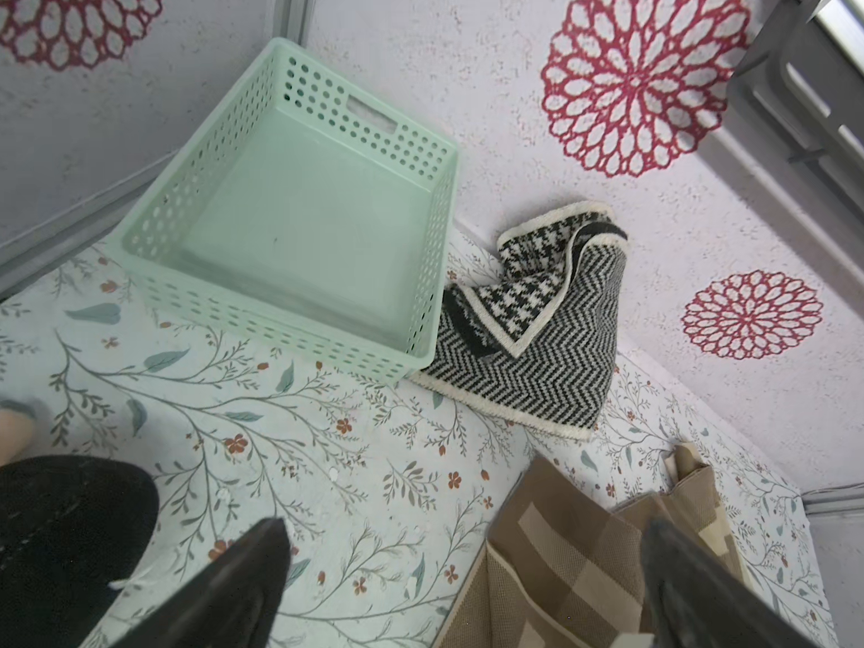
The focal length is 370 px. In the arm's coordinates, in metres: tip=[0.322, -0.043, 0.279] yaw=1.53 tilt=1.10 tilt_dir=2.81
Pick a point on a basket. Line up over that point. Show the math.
Basket: at (222, 318)
Spot straight below the gripper: (302, 559)
Offset right in the image ≈ -0.106 m
Offset up in the image ≈ 0.168 m
Image right, in the arm's axes = (cos(yaw), sin(yaw)) = (cos(1.53), sin(1.53)) = (0.041, 0.999)
Image up, in the arm's axes = (-sin(yaw), cos(yaw)) = (-0.999, 0.041)
Move = offset right · image right + offset up · image up = -0.106 · (0.041, 0.999) + 0.168 · (-0.999, 0.041) = (-0.172, -0.099) m
New position = tip + move = (0.322, -0.043) + (-0.172, -0.099) = (0.150, -0.142) m
Distance to move = √((-0.172)² + (-0.099)²) = 0.198 m
Lined up to begin with (within 0.02 m)? 0.198 ≥ 0.02, so no
